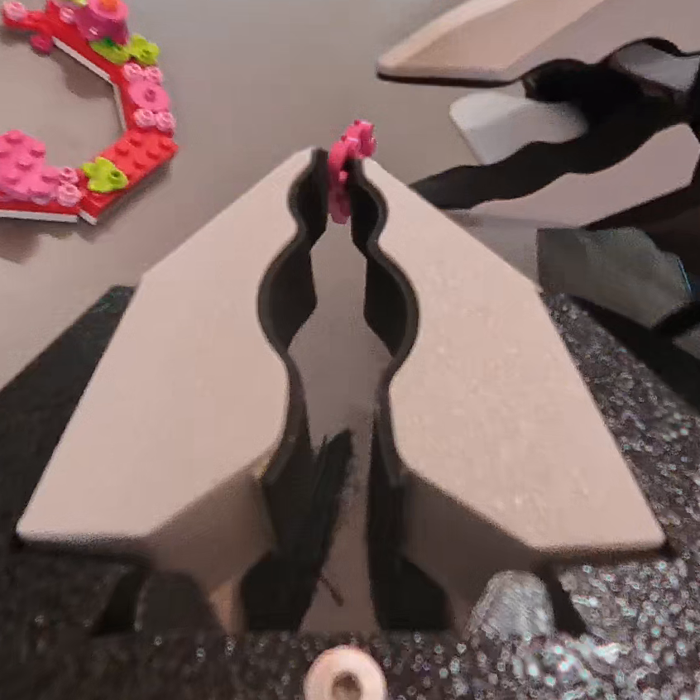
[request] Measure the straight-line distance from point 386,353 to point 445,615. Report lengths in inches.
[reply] About 3.7 inches
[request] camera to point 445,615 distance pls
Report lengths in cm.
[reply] About 23.0 centimetres
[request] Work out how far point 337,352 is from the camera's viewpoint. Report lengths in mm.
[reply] About 258 millimetres
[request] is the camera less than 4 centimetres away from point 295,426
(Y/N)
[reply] N
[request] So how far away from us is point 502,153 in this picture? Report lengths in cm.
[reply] About 18.7 centimetres
